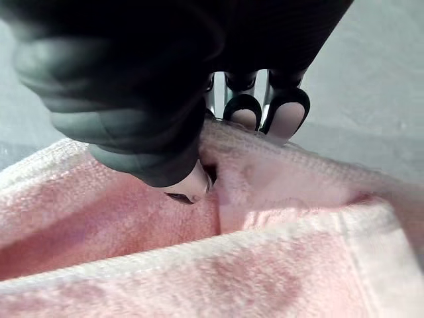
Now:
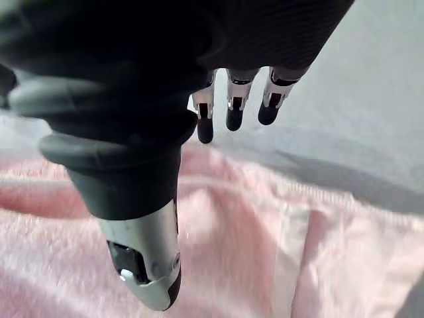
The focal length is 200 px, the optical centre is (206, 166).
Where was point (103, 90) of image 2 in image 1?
on the gripper
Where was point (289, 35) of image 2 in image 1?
on the gripper
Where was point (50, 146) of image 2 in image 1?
moved
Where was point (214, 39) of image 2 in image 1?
on the gripper
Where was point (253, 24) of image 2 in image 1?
on the gripper
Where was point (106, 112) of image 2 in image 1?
on the gripper
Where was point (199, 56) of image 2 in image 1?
on the gripper
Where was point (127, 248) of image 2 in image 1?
on the gripper
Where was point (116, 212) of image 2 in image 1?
on the gripper
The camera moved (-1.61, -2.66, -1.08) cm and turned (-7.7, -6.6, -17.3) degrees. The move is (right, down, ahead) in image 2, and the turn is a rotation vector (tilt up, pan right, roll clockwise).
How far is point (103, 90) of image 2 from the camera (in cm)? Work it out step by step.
In image 1: it moves with the camera, so can't triangulate
Depth ≈ 4.3 cm
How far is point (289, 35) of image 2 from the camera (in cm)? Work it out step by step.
In image 1: it moves with the camera, so can't triangulate
Depth ≈ 5.9 cm
